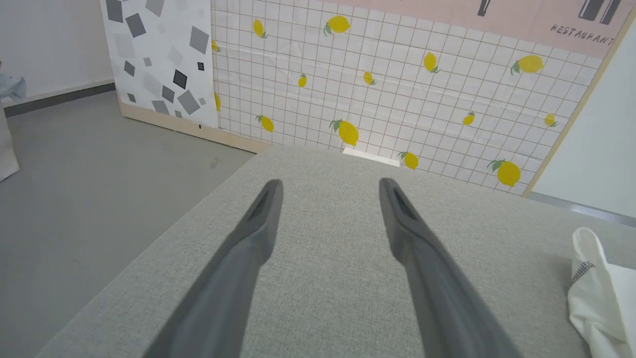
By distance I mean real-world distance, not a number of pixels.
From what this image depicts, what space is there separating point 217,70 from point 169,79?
256mm

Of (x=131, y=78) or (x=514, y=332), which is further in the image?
(x=131, y=78)

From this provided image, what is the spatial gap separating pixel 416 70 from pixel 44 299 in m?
1.145

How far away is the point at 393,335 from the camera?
209 mm

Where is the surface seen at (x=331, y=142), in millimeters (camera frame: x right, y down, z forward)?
(56, -148, 1016)

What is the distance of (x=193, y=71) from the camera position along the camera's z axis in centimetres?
102.5

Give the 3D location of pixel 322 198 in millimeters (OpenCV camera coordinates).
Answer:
(6, 26, 352)

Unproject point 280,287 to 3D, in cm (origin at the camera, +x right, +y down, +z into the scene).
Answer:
(-3.4, 9.9, 23.6)

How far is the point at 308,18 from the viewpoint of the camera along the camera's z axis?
0.817 m

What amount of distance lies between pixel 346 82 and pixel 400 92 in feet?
0.615

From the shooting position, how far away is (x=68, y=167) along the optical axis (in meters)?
0.914

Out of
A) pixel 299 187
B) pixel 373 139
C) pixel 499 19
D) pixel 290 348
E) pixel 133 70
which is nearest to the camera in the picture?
pixel 290 348

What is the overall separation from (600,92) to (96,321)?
4.585 ft

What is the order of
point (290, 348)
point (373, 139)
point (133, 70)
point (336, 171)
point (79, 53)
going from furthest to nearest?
point (79, 53) → point (133, 70) → point (373, 139) → point (336, 171) → point (290, 348)

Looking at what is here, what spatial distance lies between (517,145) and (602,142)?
1.385 feet

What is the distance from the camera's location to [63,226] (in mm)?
700

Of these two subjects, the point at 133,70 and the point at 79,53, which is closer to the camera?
the point at 133,70

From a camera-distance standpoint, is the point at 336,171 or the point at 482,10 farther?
the point at 482,10

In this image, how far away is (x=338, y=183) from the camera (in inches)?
15.36

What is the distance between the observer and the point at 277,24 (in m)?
0.851

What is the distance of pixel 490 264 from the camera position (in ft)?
0.910

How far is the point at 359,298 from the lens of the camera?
0.233m

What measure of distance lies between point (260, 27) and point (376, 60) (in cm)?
42.4
